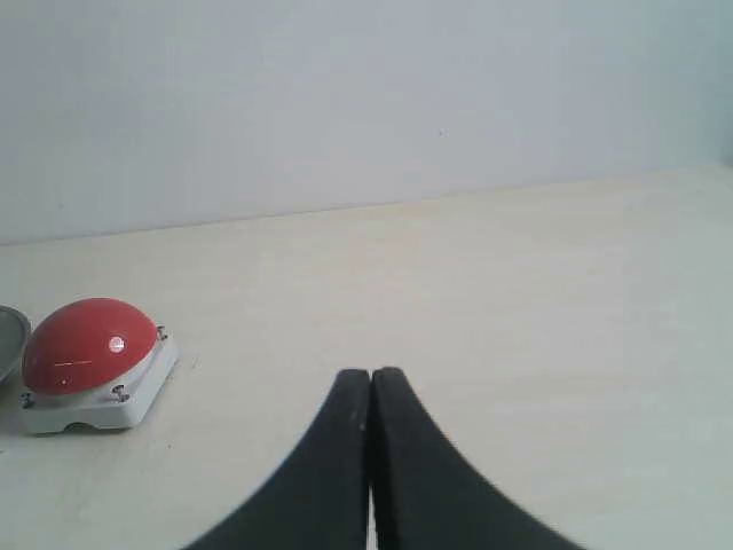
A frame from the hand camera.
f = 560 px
The point at (647,292) is how far from the camera?
1. 18.2 in 2. 9.9 in 3. 2.9 in 4. 5.4 in
1
Depth reading at the point at (411,221)?
1. 129.6 in 2. 24.6 in 3. 74.5 in 4. 42.9 in
2
Give me the depth of the point at (349,315).
1. 19.1 in 2. 12.7 in 3. 8.4 in
1
How far away from the viewer does the point at (306,17) sit?
1. 92.1 in 2. 10.7 in 3. 22.0 in 4. 45.0 in
3
distance from the point at (349,315) to the point at (647,292)?
1. 6.2 in 2. 9.6 in 3. 4.0 in
2
What distance is there between the point at (411,221) and the point at (498,437)?
1. 12.4 in 2. 22.2 in 3. 39.9 in 4. 6.9 in
1
I'd like the distance from the camera to the point at (361,458).
1. 3.3 in 2. 2.1 in
1
